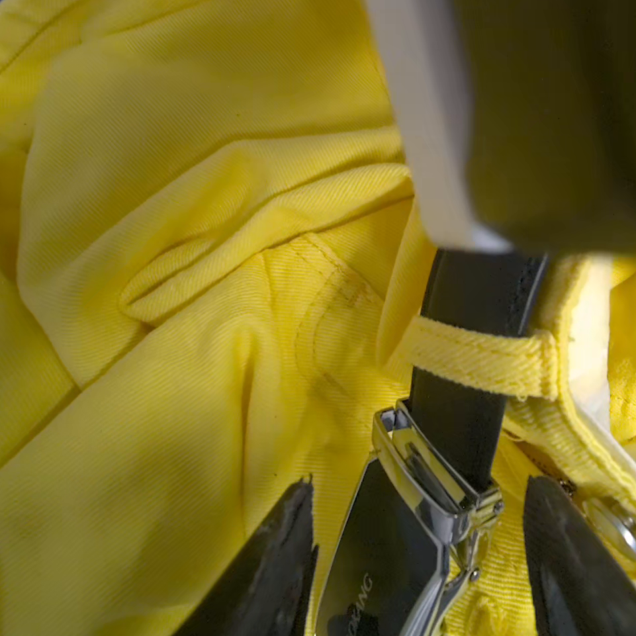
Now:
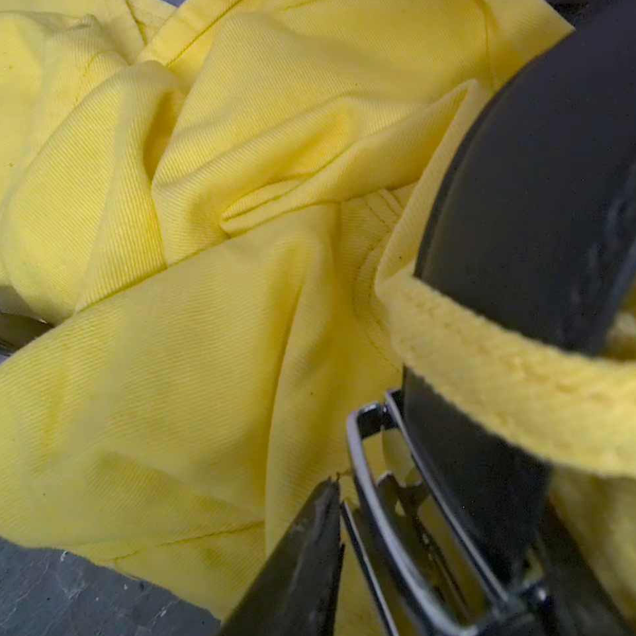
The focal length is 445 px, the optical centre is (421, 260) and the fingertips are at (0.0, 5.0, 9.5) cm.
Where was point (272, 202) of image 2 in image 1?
[182, 272]
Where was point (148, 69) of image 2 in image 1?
out of view
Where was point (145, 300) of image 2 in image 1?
[72, 440]
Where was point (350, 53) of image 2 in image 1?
[220, 79]
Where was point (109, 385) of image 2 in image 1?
[65, 554]
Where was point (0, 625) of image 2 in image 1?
out of view
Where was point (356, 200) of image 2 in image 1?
[279, 248]
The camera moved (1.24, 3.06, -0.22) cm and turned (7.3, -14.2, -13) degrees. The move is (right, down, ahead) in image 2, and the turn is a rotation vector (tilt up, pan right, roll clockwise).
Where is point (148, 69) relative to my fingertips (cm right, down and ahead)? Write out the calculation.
Same point in image 1: out of view, so can't triangulate
Depth ≈ 20.3 cm
Right of the camera ≈ -12.5 cm
Down from the camera ≈ -8.2 cm
From the fingertips = (right, down, depth) − fingertips = (-12.5, -8.2, 20.3) − (0.0, 5.0, 9.5) = (-12.5, -13.2, 10.8) cm
Between the fingers? no
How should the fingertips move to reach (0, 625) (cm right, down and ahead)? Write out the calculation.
Same point in image 1: out of view, so can't triangulate
Depth ≈ 20.8 cm
Right of the camera ≈ -19.8 cm
Down from the camera ≈ 16.1 cm
From the fingertips = (right, down, depth) − fingertips = (-19.8, 16.1, 20.8) − (0.0, 5.0, 9.5) = (-19.8, 11.1, 11.3) cm
Between the fingers? no
